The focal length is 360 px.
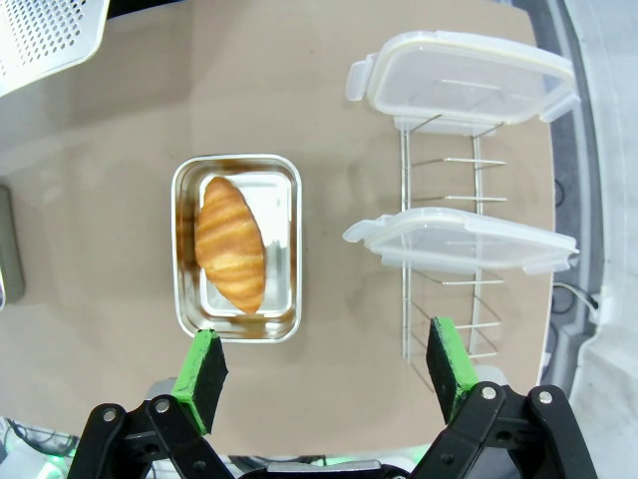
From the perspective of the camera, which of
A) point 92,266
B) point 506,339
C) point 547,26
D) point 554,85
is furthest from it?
point 547,26

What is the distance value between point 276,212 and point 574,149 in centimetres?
152.1

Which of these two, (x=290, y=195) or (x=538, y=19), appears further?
(x=538, y=19)

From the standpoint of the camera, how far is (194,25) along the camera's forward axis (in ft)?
1.184

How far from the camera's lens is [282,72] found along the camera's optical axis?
37.4cm

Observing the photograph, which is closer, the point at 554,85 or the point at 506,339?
the point at 554,85

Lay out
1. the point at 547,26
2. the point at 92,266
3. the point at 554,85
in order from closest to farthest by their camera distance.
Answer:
the point at 554,85
the point at 92,266
the point at 547,26

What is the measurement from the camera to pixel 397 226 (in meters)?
0.265

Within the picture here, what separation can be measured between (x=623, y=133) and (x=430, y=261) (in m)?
1.409

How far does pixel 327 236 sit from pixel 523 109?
259 mm

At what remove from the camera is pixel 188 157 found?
1.254ft

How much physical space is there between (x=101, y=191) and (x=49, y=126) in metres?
0.132

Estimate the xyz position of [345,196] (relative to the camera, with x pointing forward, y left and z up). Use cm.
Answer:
(39.5, -2.8, 5.7)

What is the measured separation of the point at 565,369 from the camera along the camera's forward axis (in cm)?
138.9

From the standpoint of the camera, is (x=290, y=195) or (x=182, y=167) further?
(x=290, y=195)

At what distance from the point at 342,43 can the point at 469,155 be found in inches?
7.72

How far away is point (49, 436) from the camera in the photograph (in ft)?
1.875

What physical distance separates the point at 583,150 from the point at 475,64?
1.495m

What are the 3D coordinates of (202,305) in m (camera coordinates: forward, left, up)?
(0.401, 0.134, -0.066)

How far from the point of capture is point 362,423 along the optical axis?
43.3cm

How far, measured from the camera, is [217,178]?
1.205 ft

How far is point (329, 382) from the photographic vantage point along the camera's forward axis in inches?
16.64

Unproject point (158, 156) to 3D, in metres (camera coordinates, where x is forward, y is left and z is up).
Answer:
(0.380, 0.185, 0.105)
